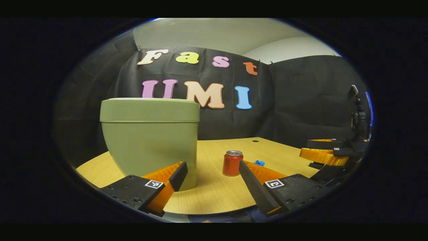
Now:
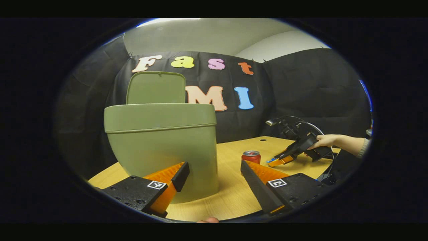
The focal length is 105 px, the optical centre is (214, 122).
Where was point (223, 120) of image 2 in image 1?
[218, 118]
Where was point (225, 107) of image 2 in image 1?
[222, 105]
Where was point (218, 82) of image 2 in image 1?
[220, 80]
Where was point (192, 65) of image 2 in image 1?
[196, 61]
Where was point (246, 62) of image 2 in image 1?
[252, 62]
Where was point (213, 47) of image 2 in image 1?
[221, 45]
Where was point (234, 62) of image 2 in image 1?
[239, 61]
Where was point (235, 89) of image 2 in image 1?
[236, 88]
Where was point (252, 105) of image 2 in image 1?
[250, 106]
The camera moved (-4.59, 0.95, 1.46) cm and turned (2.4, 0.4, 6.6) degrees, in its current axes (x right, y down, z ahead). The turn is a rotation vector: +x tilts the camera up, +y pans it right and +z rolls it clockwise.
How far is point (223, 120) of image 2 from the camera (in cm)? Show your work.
In image 1: (218, 118)
Lens distortion: small
Without the rotation = (218, 118) rotated by (-2.4, -0.4, -6.6) degrees = (217, 122)
Parallax in x = 217 − 223 = -6 px, too small to triangulate
Depth ≈ 95.6 cm
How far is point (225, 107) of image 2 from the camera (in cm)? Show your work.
In image 1: (222, 105)
Lens distortion: small
Without the rotation = (222, 105) rotated by (-2.4, -0.4, -6.6) degrees = (219, 109)
Parallax in x = 219 − 225 = -6 px, too small to triangulate
Depth ≈ 96.3 cm
